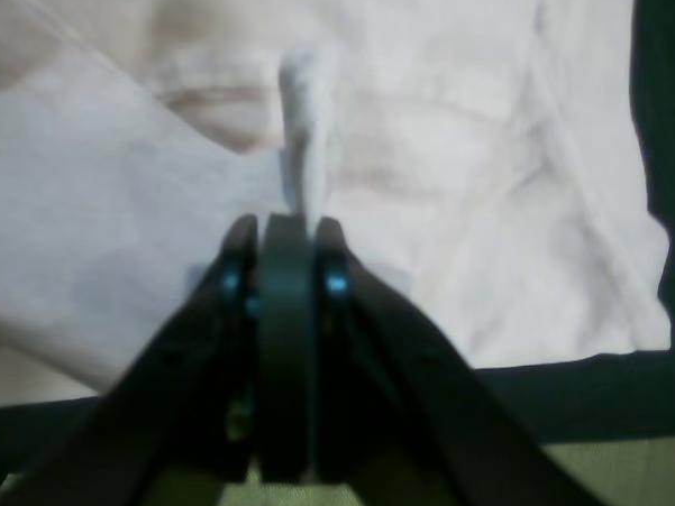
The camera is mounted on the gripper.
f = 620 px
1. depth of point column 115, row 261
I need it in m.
0.170
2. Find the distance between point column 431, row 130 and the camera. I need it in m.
0.178
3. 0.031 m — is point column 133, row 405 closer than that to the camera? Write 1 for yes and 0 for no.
0
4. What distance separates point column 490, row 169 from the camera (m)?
0.183
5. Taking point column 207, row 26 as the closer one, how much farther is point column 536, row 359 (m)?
0.026
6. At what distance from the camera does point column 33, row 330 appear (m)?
0.172
